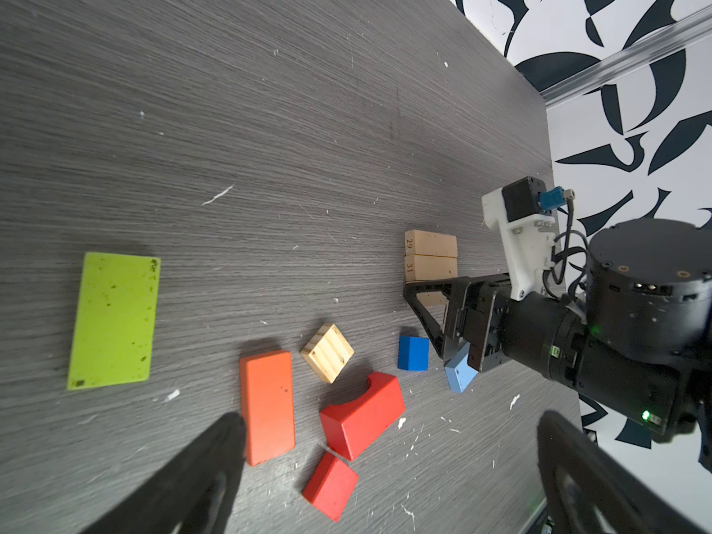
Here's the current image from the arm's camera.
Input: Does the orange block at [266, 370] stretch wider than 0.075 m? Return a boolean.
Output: False
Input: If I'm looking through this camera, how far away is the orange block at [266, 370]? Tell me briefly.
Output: About 0.195 m from the camera.
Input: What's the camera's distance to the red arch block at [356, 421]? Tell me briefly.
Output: Roughly 0.220 m.
